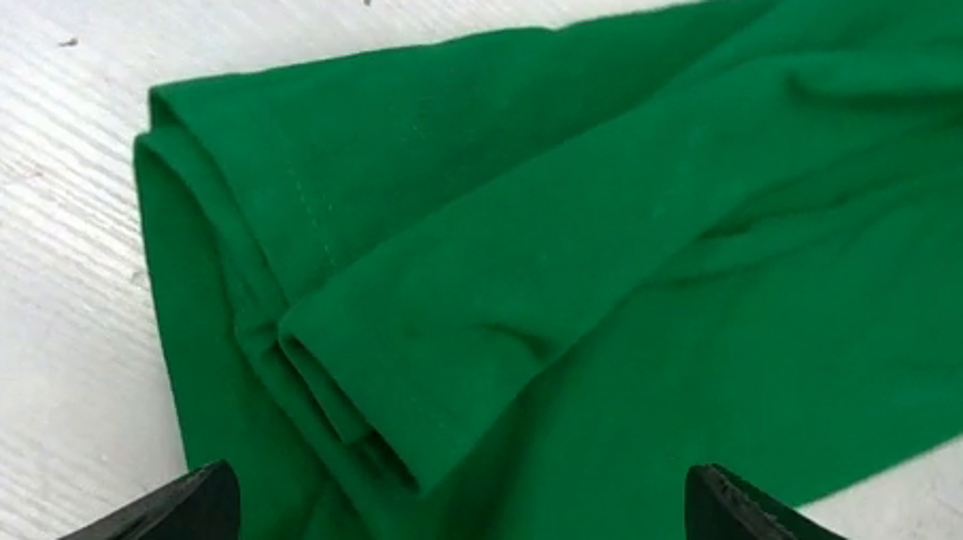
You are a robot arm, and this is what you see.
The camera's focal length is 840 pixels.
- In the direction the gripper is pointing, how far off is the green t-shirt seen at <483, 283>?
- 7.7 centimeters
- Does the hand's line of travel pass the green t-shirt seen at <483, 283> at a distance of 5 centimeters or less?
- yes
